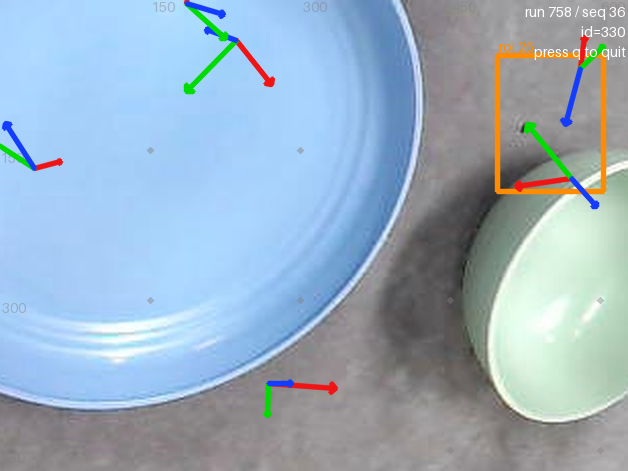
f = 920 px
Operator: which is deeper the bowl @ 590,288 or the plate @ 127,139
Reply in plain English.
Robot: Of the pair the bowl @ 590,288 and the plate @ 127,139, the one farther out is the bowl.
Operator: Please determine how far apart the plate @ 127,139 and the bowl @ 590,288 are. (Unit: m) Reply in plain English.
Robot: The plate @ 127,139 and the bowl @ 590,288 are 0.265 meters apart.
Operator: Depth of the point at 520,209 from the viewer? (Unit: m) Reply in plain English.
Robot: The depth of the point at 520,209 is 0.396 meters.
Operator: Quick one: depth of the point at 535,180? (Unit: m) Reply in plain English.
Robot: In camera coordinates, the point at 535,180 has a depth of 0.401 meters.
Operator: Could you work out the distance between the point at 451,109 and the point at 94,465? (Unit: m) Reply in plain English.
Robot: The point at 451,109 and the point at 94,465 are 0.210 meters apart.
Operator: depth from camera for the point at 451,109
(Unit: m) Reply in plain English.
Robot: The point at 451,109 sits 0.396 meters from the camera.
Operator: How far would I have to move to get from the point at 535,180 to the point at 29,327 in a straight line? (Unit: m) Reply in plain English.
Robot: The actual distance between the point at 535,180 and the point at 29,327 is close to 0.214 meters.
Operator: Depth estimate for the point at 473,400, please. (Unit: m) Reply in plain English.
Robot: The distance from the camera to the point at 473,400 is 0.487 meters.
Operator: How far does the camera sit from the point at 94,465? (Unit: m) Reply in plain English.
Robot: The camera's distance to the point at 94,465 comes out to 0.397 meters.
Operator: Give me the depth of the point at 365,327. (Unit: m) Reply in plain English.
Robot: The distance from the camera to the point at 365,327 is 0.429 meters.
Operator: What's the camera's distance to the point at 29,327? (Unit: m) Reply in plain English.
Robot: In camera coordinates, the point at 29,327 has a depth of 0.346 meters.
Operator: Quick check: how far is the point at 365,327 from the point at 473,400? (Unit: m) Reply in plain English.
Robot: The point at 365,327 and the point at 473,400 sit about 0.094 meters from each other.
